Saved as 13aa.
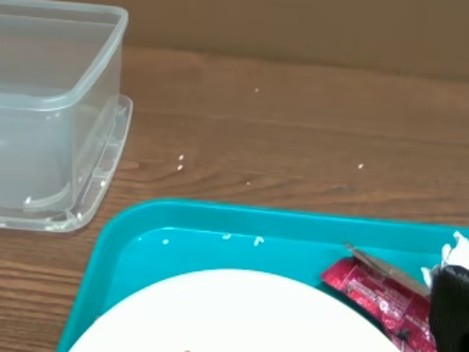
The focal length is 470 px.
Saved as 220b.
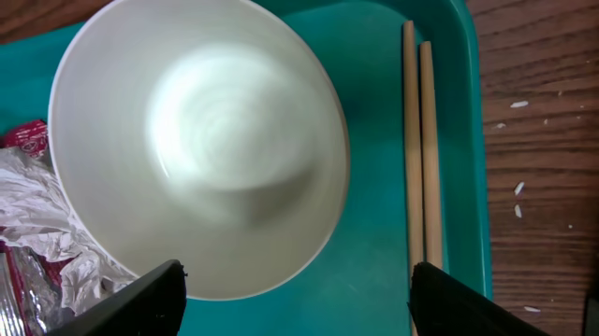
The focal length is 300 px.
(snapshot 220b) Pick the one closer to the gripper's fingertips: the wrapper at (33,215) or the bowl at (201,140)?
bowl
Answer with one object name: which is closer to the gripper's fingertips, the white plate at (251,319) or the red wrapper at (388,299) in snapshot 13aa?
white plate
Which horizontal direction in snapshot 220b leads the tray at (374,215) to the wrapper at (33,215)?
left
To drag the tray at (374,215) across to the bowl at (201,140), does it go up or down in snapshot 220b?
up
